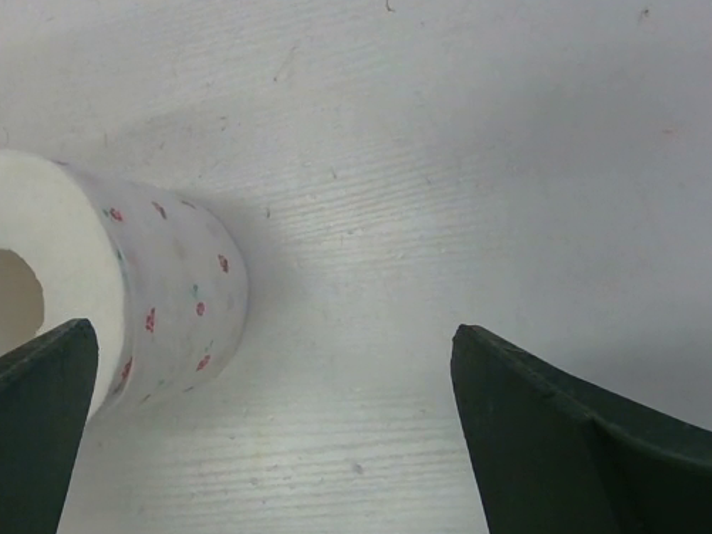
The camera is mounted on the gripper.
In this picture, how far from the camera is the point at x=438, y=152?
29.4cm.

At what distance from the camera does the point at x=614, y=118 appear?
28.0cm.

Is the point at x=499, y=419 nearer to the camera than the point at x=670, y=196, or the other way round?
The point at x=499, y=419.

Of the point at x=20, y=232 and the point at x=522, y=331, which lies nearer to the camera?
The point at x=20, y=232.

Find the distance between the point at x=691, y=361 and the camera.
27.2cm.

How far is the point at x=670, y=196 to the point at x=614, y=118?
4.1cm.

Estimate the real-world distance between the point at x=522, y=331 and the point at x=438, y=152.
9.0cm.

distance the point at x=691, y=361 and the point at x=499, y=419
18.9cm.

